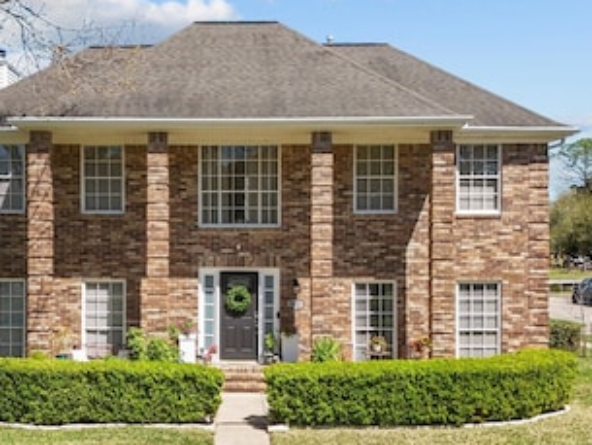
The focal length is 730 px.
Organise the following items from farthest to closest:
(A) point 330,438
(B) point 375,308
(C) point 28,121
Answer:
(B) point 375,308 > (C) point 28,121 > (A) point 330,438

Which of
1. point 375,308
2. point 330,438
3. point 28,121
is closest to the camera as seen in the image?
point 330,438

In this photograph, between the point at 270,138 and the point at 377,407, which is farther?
the point at 270,138

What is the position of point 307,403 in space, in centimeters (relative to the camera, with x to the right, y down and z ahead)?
(18, 322, 1289)

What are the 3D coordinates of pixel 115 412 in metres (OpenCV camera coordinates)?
(-3.30, 3.48, 12.87)

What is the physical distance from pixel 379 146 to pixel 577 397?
6.96 metres

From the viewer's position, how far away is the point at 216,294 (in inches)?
682

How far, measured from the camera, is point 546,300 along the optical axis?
59.0ft

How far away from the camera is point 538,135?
57.7 feet

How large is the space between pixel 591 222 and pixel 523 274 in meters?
45.3

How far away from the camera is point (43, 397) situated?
12643 millimetres

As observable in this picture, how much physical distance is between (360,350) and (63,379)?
7567 mm

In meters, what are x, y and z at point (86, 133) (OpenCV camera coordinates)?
(-4.78, -2.03, 16.14)

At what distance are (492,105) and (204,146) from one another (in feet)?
23.2

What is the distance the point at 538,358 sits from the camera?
14427 mm

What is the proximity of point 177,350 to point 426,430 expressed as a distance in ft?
20.0

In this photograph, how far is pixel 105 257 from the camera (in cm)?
1703

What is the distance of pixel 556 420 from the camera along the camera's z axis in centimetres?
1380

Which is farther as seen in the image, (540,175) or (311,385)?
(540,175)

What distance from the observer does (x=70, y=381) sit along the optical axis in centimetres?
1272

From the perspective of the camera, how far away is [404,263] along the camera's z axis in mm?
17540

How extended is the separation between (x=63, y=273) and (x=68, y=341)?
1642 mm

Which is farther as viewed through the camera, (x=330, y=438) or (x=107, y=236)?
(x=107, y=236)
